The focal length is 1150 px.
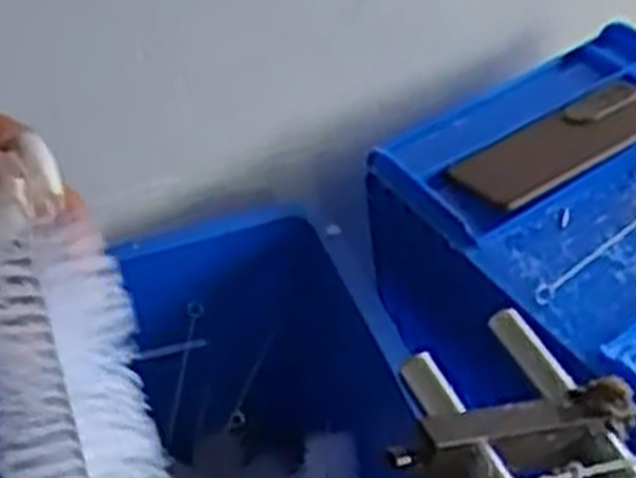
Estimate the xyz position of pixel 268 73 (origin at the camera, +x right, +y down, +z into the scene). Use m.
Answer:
(-0.039, -0.130, 0.900)

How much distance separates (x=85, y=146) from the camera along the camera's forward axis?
85.4 cm

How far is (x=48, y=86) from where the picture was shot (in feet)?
2.497

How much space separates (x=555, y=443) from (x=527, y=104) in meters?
0.510

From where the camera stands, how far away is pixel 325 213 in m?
0.893

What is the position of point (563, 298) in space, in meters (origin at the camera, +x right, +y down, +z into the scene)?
(0.158, 0.038, 0.740)

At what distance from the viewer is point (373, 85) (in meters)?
0.996

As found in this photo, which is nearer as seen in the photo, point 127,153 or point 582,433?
point 582,433

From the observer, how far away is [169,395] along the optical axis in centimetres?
86.8

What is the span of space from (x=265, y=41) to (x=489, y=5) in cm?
23.0

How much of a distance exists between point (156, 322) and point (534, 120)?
33.2 cm

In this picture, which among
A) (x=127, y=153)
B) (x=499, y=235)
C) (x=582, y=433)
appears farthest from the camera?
(x=127, y=153)

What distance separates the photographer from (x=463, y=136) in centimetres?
87.5

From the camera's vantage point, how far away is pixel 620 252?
0.764 m

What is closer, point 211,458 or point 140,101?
point 140,101

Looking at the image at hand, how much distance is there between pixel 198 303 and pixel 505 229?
24.7 centimetres

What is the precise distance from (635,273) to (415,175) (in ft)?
0.575

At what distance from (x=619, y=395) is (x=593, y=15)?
2.226 feet

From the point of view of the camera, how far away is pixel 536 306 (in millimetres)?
739

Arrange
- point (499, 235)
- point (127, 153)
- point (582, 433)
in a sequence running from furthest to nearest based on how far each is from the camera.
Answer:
point (127, 153) > point (499, 235) > point (582, 433)

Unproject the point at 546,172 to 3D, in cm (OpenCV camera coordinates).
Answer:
(16.4, -4.8, 82.6)

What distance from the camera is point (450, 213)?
817mm

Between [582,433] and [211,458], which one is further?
[211,458]
